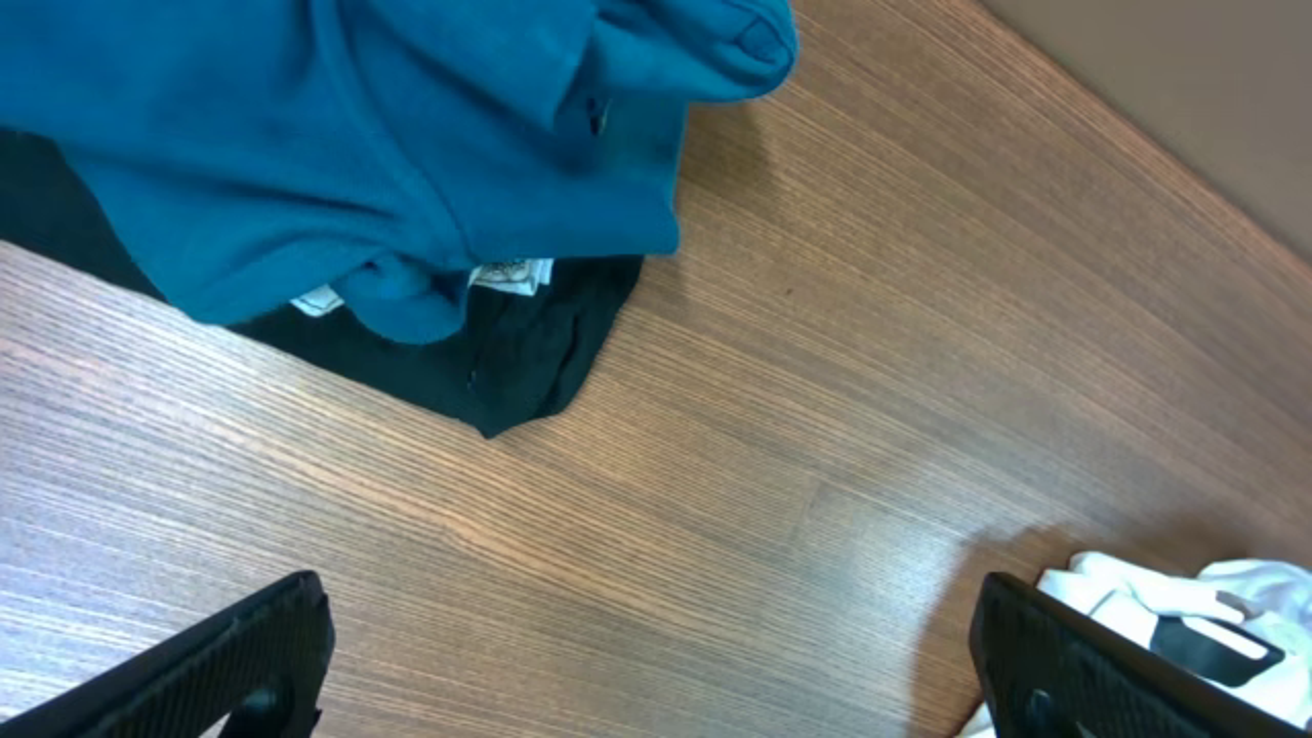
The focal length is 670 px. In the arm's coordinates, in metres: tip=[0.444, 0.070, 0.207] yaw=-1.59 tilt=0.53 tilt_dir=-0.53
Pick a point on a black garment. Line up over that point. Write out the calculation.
Black garment: at (499, 378)
Going straight down, the gripper lands at: (521, 445)
Error right in the picture ≈ -0.013 m
Error up in the picture ≈ 0.031 m
Picture right, in the arm's axes = (cos(yaw), sin(yaw)) = (cos(-1.59), sin(-1.59)) = (-0.019, -1.000)
Picture up, in the arm's axes = (-sin(yaw), cos(yaw)) = (1.000, -0.019)
Move = error right × picture right + error up × picture up = -0.013 × (-0.019, -1.000) + 0.031 × (1.000, -0.019) = (0.031, 0.012) m
Target = tip + move = (0.444, 0.070) + (0.031, 0.012) = (0.475, 0.082) m
Distance to move = √(0.031² + 0.012²) = 0.033 m
Lined up to begin with (within 0.02 m)? 0.033 ≥ 0.02, so no
